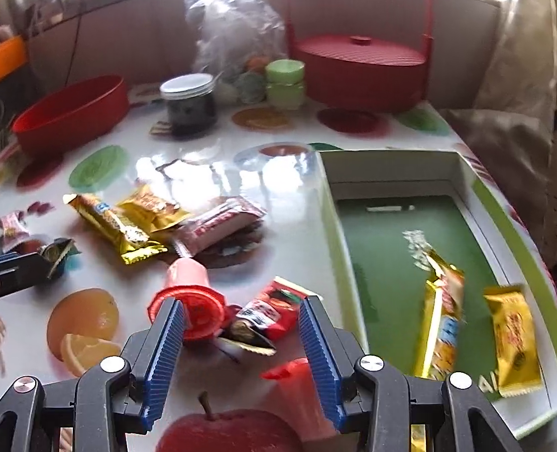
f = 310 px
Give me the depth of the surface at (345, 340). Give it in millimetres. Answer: 93 millimetres
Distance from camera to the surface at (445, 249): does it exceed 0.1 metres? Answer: yes
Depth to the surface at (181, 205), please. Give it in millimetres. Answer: 272 millimetres
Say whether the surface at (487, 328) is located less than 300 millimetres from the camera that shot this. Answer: yes
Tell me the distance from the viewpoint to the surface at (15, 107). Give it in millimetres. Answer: 489 millimetres
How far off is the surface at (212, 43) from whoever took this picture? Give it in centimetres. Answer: 38.3 centimetres
